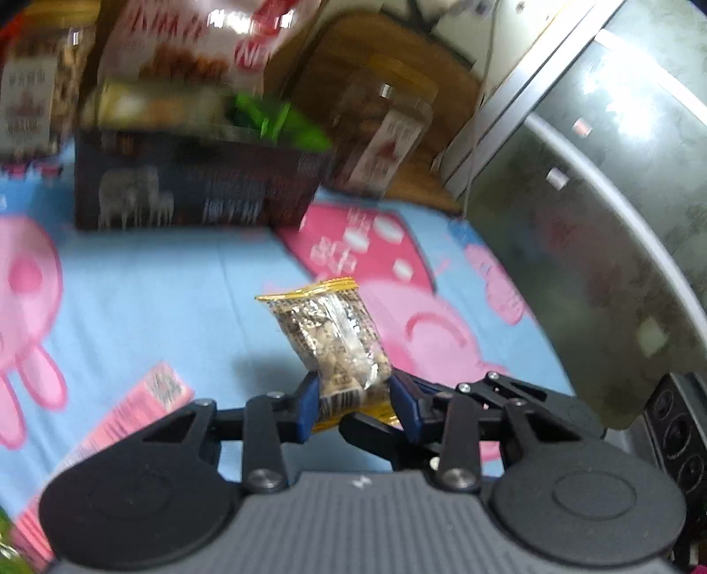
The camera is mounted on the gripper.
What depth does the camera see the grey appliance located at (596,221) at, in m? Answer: It's about 0.449 metres away.
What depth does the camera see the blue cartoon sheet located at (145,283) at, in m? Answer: It's about 0.175 metres away.
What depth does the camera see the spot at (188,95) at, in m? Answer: It's about 0.234 metres away.
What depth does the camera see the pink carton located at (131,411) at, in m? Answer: It's about 0.124 metres away.
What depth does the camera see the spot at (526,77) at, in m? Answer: It's about 0.475 metres away.
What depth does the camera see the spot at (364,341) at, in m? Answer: It's about 0.150 metres away.
